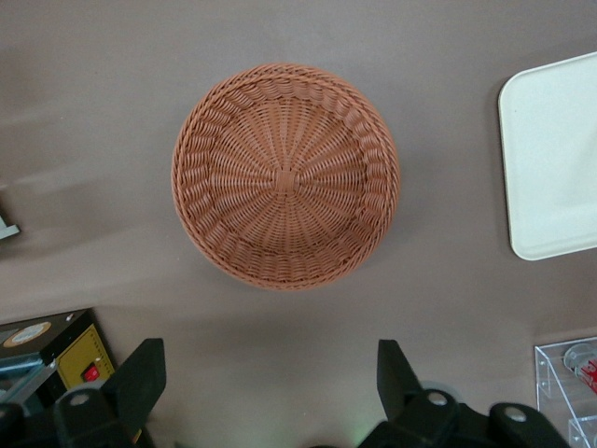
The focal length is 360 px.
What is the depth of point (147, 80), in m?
0.48
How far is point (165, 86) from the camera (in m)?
0.48
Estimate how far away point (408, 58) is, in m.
0.46
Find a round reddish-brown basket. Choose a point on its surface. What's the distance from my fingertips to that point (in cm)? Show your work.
Where the fingertips would meet: at (274, 344), depth ≈ 16.3 cm
Round reddish-brown basket: at (286, 172), depth ≈ 49.6 cm
Forward = object depth - fingertip depth = 49.6 - 16.3 = 33.3 cm
Right of the fingertips ≈ -0.7 cm
Down from the fingertips ≈ -13.0 cm
Total distance = sqrt(forward^2 + right^2 + down^2) = sqrt(33.3^2 + (-0.7)^2 + (-13.0)^2) = 35.8 cm
